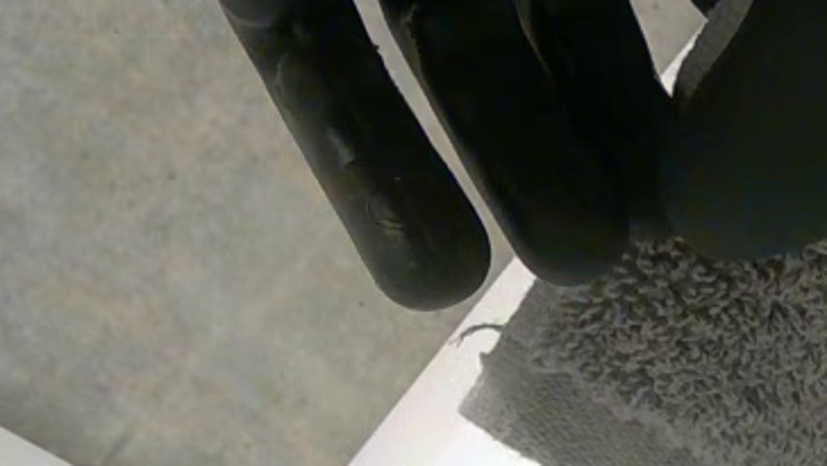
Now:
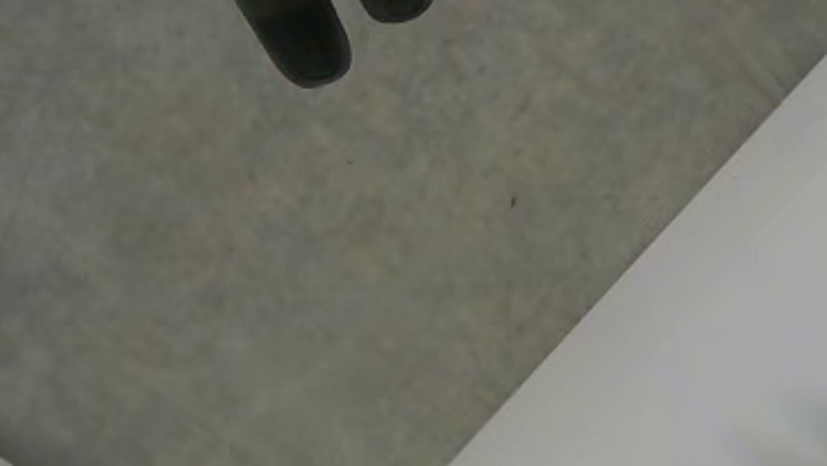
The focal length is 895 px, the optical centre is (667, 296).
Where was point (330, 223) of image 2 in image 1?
[273, 143]
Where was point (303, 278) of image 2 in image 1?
[249, 201]
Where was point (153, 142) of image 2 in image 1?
[78, 66]
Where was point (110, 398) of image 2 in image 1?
[60, 335]
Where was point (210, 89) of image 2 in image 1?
[133, 8]
